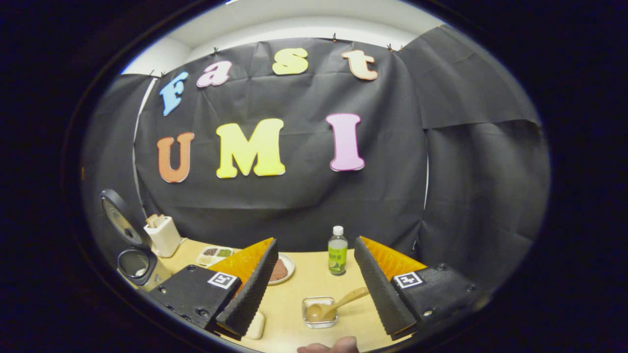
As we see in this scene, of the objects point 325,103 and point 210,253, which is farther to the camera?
point 325,103

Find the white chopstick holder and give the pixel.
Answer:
[164, 236]

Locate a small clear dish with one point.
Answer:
(318, 313)

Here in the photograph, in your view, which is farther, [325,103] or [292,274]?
[325,103]

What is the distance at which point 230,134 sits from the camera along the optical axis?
2.284 feet

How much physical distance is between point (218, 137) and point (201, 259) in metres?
0.684

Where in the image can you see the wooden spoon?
(353,295)

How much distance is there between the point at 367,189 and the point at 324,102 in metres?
0.547

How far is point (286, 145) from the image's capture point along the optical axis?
0.730m

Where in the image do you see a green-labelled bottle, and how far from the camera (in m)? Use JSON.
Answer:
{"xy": [337, 252], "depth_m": 0.441}

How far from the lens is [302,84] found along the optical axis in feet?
2.256

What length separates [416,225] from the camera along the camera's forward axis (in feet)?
2.539

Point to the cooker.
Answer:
(135, 264)

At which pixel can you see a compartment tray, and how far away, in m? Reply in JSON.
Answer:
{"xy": [215, 253], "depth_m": 0.532}

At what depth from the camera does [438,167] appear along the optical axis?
0.639 m

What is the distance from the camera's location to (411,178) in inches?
29.23

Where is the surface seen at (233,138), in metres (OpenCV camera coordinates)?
(-0.418, -0.236, 0.702)

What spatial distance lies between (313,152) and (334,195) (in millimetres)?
252

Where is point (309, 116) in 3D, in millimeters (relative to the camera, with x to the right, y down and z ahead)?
(-29, -353, 720)

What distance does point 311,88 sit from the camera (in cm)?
69.8

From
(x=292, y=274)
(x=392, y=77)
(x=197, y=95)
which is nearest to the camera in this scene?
(x=292, y=274)

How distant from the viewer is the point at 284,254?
0.605 metres

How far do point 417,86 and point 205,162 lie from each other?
133.5 centimetres
